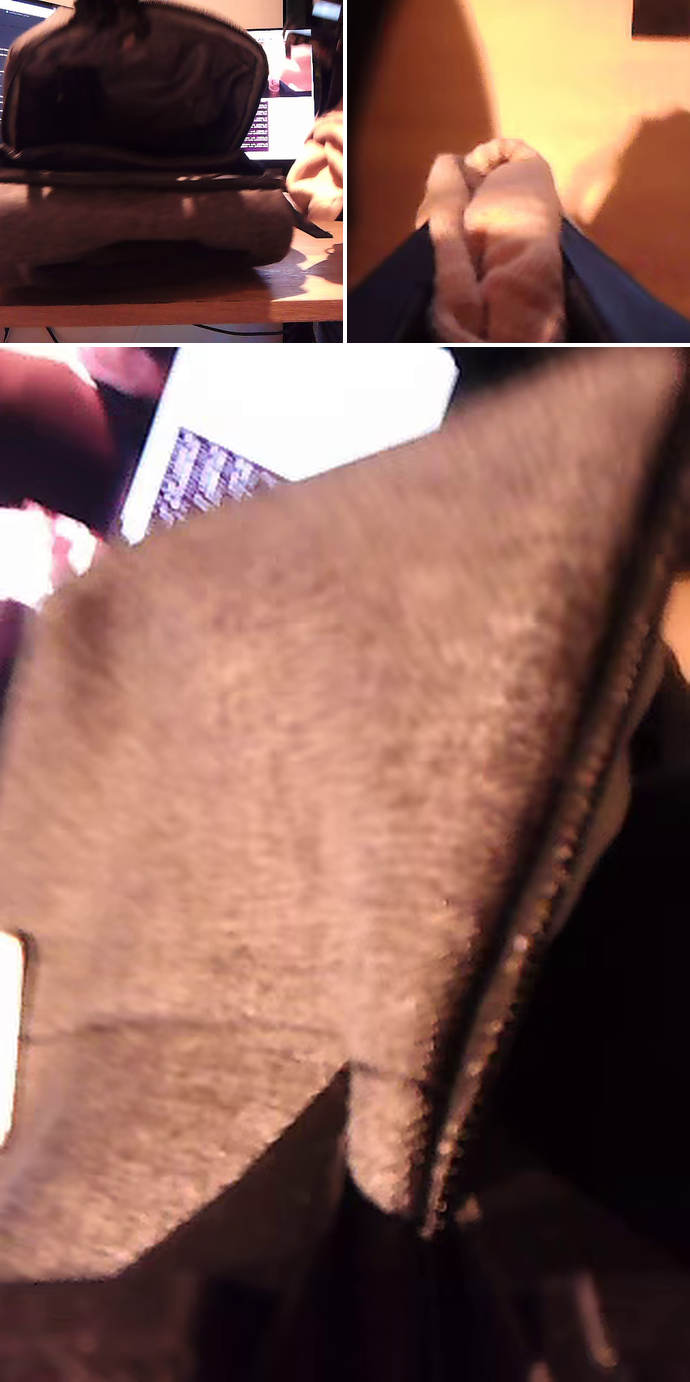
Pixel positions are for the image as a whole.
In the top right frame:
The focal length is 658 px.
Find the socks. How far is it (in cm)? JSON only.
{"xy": [499, 225], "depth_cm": 11.1}
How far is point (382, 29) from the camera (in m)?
0.321
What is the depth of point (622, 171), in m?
0.285
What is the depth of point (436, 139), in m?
0.304
